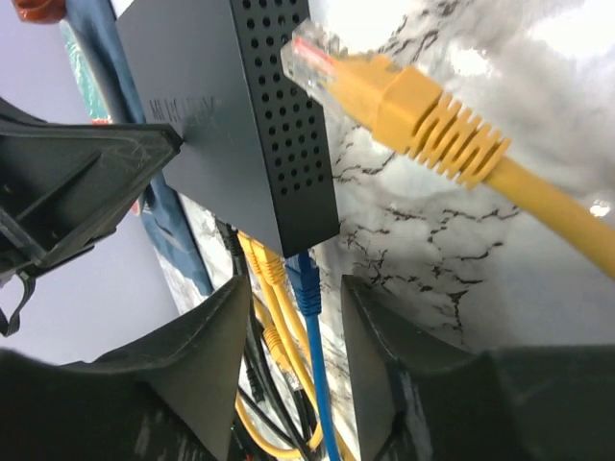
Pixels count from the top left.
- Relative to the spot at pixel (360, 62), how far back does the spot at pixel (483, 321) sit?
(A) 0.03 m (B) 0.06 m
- A
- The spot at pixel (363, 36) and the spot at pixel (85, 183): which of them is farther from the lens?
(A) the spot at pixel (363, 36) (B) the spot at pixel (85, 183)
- B
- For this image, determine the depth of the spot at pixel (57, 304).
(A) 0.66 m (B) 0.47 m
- A
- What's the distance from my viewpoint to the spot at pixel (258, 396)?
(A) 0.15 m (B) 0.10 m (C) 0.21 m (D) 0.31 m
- D
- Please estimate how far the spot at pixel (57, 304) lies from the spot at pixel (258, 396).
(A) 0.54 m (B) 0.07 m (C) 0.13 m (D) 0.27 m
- A
